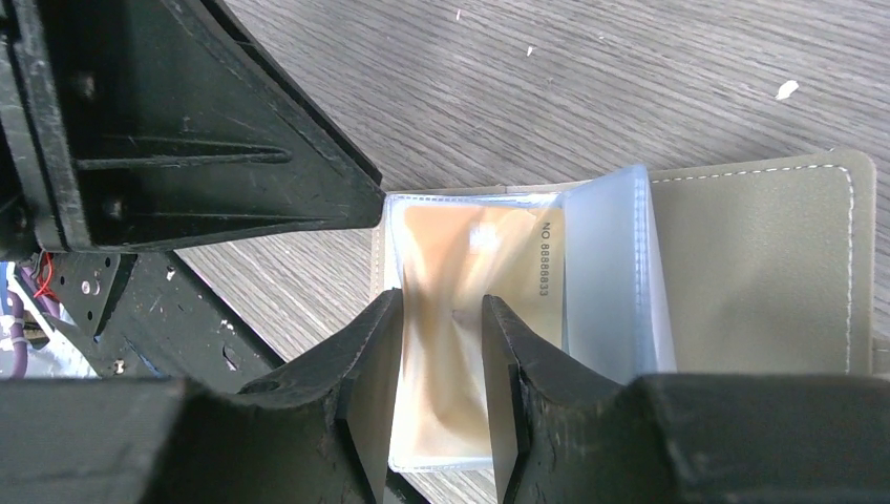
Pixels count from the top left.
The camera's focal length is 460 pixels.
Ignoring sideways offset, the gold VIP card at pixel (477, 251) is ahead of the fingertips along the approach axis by 16 mm.
